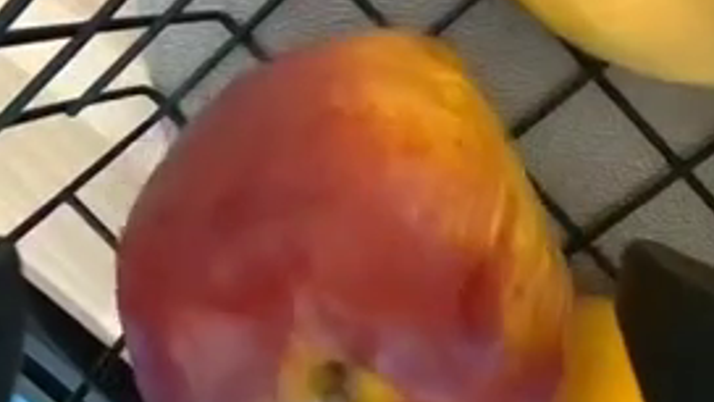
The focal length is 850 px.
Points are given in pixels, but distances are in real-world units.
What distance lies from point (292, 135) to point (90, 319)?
0.431ft

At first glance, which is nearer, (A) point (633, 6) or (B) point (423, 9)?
(A) point (633, 6)

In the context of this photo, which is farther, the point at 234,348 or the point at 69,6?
the point at 69,6

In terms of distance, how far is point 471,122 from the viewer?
5.03 inches

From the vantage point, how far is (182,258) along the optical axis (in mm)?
115

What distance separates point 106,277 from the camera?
218mm

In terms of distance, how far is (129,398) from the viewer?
0.755 feet

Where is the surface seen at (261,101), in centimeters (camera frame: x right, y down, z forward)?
(-1.4, -1.5, 12.3)

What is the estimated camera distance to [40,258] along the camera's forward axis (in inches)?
8.61

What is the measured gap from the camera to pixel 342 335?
110 millimetres

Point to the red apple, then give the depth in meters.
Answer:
[345,311], 0.109 meters

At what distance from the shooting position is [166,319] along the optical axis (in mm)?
116

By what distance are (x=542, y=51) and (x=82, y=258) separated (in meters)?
0.125

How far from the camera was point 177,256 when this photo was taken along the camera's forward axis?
11.6cm

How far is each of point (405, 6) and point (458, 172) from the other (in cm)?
7.7

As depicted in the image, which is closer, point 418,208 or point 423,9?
point 418,208

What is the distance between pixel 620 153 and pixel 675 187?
1.4 centimetres

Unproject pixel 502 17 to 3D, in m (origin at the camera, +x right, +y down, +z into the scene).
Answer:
(0.031, -0.040, 0.184)
